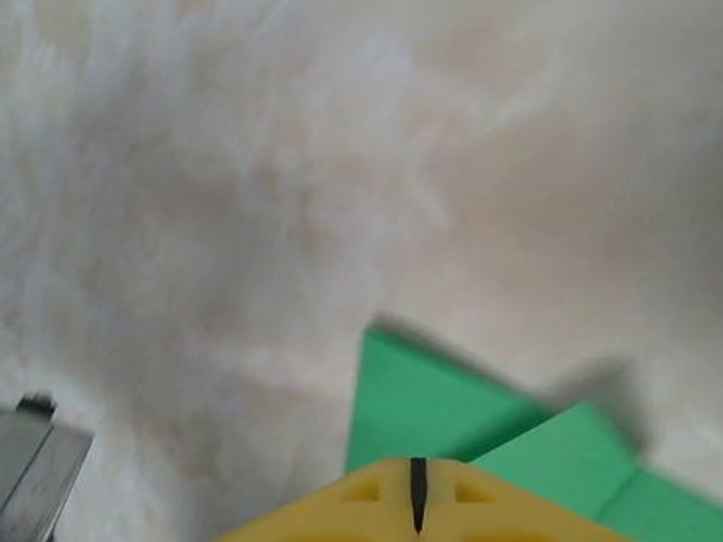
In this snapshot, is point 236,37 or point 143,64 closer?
point 236,37

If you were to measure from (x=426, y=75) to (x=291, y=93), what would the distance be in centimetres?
5.4

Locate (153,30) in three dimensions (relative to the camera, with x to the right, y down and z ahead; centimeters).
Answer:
(-8.0, -9.3, 25.6)

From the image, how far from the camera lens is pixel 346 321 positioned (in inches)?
7.15

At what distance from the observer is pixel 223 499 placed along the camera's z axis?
23.7 cm

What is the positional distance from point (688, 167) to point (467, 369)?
0.067 m

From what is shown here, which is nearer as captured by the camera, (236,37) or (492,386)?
(492,386)

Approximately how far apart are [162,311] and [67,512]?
0.538 feet

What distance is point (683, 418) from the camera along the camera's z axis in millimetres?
114

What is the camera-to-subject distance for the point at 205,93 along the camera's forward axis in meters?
0.230

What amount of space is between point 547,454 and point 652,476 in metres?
0.022

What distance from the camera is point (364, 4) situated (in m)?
0.169

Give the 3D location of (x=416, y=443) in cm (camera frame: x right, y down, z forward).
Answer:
(1.4, 4.3, 16.5)

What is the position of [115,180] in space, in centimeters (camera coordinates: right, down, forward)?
(-10.6, -3.9, 29.0)

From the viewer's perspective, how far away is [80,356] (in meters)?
0.331

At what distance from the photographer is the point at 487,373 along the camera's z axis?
14.7cm

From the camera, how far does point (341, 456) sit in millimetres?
187

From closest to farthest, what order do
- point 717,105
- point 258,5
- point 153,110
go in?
point 717,105 < point 258,5 < point 153,110

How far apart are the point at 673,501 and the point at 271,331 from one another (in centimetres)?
12.8

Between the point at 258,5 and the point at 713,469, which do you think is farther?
the point at 258,5

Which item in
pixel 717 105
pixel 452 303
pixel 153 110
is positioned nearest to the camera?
pixel 717 105

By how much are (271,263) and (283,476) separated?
0.219ft

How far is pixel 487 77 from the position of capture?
141 millimetres
